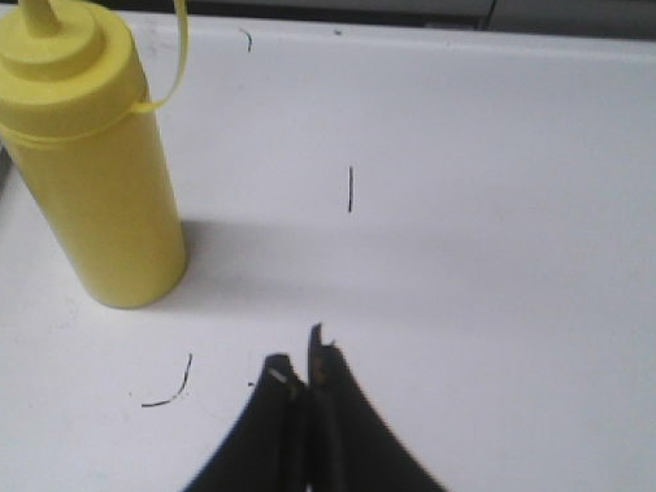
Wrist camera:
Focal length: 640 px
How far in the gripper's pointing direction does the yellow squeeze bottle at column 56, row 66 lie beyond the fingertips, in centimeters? Roughly 14 cm.
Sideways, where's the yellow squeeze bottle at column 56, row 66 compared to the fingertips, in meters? Left by 0.09 m.
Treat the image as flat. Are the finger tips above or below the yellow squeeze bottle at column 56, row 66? Below.
